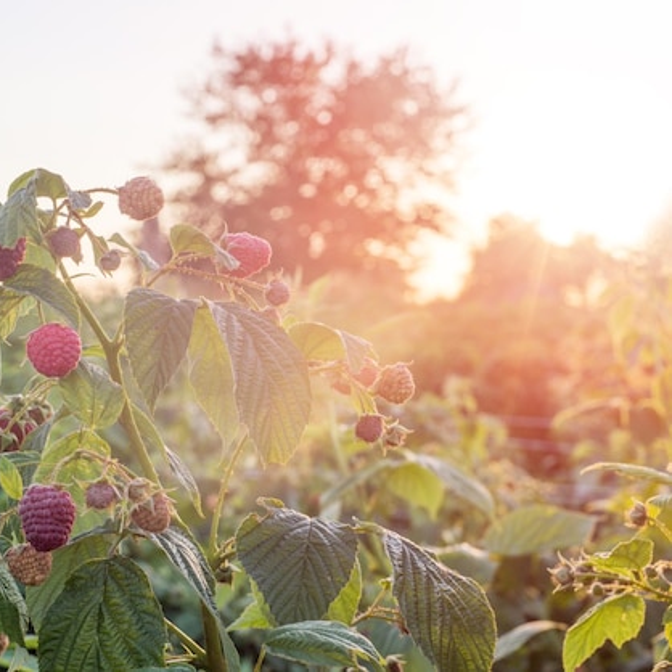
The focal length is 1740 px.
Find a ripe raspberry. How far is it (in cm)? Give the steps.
Pixel: (47, 516)
Opposite edges: (44, 486), (49, 550)
Apparent size = sqrt((49 - 44)^2 + (550 - 486)^2) = 64 px
True size ≈ 2.1 cm
Depth = focal length * true size / apparent size = 1740 * 2.1 / 64 = 57.1 cm
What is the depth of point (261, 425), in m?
0.58
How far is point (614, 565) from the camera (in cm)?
70.3
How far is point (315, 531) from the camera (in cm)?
63.1
